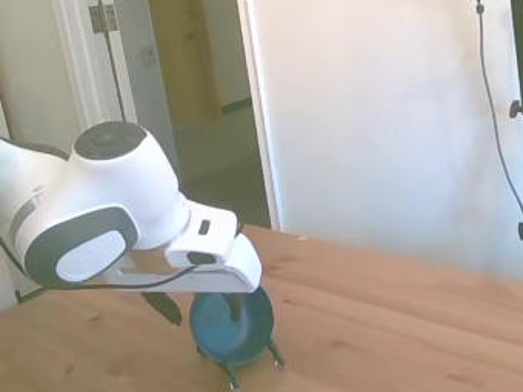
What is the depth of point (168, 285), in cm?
75.6
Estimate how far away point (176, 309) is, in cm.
83.2
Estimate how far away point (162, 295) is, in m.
0.794
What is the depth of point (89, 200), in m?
0.593
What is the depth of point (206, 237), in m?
0.686
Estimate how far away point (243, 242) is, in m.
0.720
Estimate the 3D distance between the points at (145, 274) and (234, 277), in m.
0.114
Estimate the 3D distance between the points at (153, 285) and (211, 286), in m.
0.077
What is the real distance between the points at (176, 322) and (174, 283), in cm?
10.8
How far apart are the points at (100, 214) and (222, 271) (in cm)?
18.5
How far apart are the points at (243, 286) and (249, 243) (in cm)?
5.4
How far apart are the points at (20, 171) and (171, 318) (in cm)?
30.2
